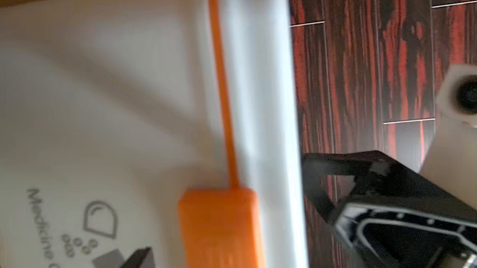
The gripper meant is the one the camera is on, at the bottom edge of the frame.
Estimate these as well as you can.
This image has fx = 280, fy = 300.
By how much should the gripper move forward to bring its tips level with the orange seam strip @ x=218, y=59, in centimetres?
Roughly 3 cm.
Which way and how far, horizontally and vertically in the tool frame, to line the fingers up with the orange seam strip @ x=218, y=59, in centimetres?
Shift 1 cm to the left and 6 cm up.
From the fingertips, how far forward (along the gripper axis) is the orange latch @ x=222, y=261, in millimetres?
Estimated 9 mm.
